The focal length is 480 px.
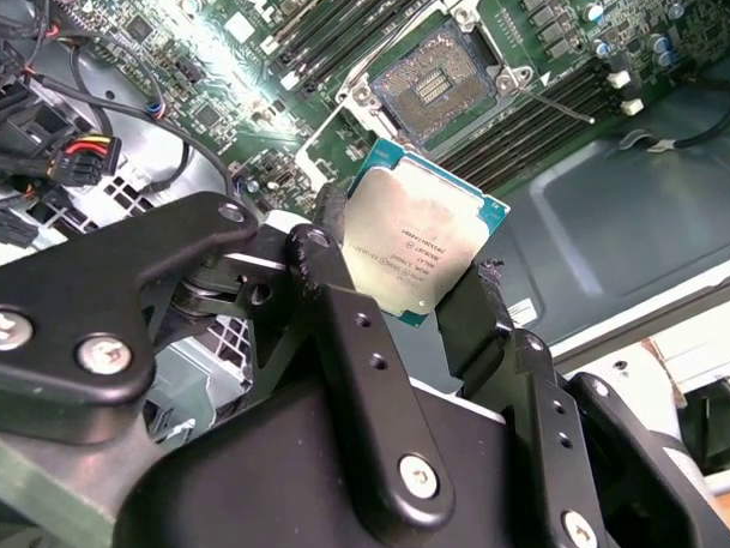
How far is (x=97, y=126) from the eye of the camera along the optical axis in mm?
282

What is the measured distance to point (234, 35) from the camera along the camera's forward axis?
0.891ft

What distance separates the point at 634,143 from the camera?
0.280 meters

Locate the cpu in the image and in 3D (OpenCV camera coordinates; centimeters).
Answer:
(420, 252), at (1.7, -0.7, 14.5)

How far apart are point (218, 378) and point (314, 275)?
254 millimetres

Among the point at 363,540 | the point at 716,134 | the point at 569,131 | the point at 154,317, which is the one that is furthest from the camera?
the point at 569,131

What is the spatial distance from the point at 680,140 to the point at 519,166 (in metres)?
0.090

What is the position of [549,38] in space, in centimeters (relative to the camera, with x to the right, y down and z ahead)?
(10.4, -13.3, 26.4)

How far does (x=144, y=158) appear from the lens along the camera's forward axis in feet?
1.085

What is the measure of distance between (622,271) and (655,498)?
0.508 ft

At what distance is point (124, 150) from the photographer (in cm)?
32.9

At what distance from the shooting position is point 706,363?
451mm

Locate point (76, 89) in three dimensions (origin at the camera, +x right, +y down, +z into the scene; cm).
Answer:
(-16.7, -10.7, 27.3)

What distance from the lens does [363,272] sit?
14.8cm

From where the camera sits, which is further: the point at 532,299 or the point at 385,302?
the point at 532,299

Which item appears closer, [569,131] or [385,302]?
[385,302]

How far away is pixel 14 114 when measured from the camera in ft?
0.760

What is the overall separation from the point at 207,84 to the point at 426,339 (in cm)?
20.3
